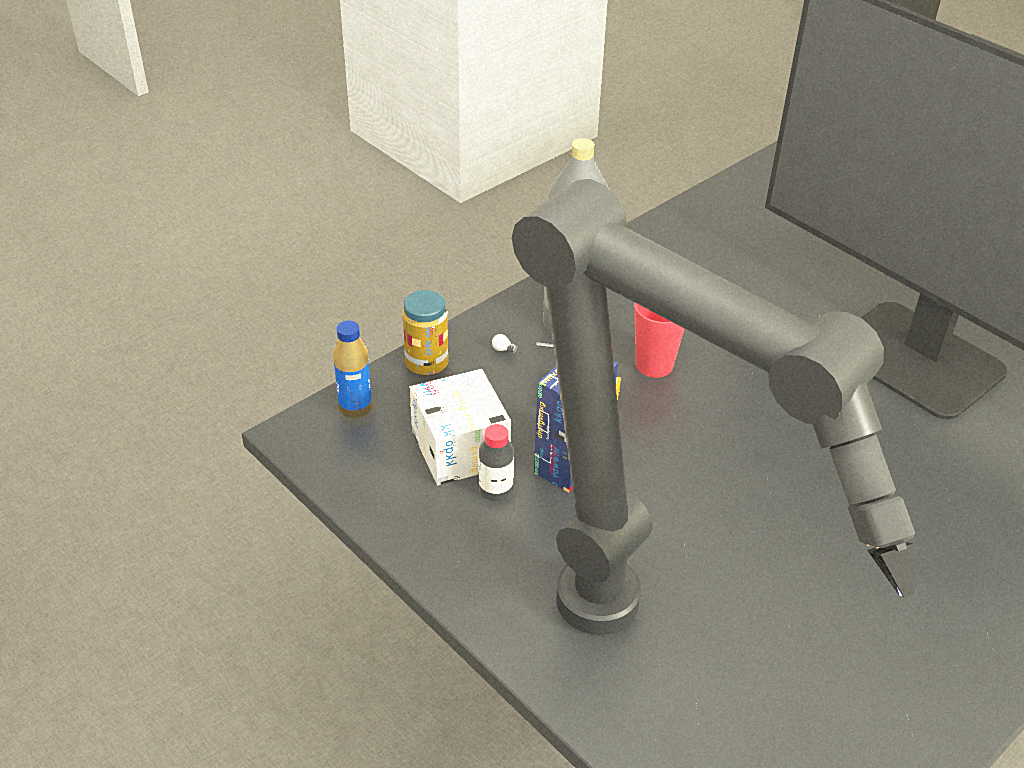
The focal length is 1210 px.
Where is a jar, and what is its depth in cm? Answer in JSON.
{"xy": [425, 332], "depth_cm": 169.7}
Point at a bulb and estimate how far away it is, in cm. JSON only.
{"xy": [503, 344], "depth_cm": 178.4}
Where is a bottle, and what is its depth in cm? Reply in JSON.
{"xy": [496, 464], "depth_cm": 153.4}
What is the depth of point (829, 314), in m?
1.15
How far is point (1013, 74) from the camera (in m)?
1.48
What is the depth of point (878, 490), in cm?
110.3
